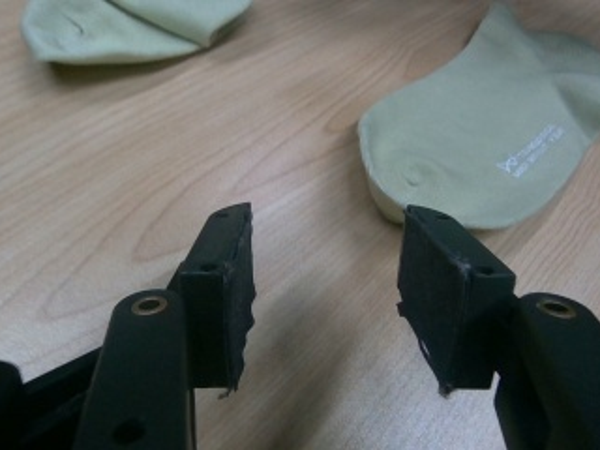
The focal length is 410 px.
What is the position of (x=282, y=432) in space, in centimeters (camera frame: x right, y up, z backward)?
(-0.5, -5.3, -10.4)

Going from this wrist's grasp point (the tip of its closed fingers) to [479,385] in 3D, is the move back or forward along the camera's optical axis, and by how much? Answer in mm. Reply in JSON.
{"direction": "back", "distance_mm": 36}

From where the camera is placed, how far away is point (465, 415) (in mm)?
114

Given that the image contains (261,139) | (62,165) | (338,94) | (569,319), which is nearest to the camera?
(569,319)

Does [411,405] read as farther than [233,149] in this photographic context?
No

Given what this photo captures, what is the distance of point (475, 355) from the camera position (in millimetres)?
76

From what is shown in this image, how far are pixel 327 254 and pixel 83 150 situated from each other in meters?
0.09

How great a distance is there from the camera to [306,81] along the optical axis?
182mm

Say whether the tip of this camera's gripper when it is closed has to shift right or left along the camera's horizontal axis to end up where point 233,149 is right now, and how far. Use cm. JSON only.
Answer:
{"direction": "left", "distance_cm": 3.2}

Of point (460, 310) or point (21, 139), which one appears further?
point (21, 139)

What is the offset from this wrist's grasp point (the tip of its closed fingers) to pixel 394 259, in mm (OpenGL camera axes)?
(25, -4, -25)

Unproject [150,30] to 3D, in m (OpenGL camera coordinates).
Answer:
(-0.066, 0.086, -0.178)

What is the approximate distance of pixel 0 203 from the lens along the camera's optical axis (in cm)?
12.5

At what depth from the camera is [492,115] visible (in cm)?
18.6

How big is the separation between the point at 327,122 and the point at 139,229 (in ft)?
0.28

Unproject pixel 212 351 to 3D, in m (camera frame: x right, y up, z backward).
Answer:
(-0.016, -0.023, -0.074)

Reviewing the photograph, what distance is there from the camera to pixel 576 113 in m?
0.20

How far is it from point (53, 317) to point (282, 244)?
69mm

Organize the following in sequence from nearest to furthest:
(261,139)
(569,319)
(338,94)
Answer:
(569,319), (261,139), (338,94)

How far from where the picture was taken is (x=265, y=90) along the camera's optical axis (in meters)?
0.17

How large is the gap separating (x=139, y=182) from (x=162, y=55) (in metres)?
0.07

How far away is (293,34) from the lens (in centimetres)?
20.0

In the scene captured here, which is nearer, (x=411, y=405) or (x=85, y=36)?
(x=411, y=405)

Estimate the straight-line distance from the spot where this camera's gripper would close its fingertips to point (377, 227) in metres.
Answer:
0.04

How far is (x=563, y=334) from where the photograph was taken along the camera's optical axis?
6.2 centimetres

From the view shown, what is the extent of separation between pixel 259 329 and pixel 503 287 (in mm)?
69

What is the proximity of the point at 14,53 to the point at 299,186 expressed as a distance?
5.11 inches
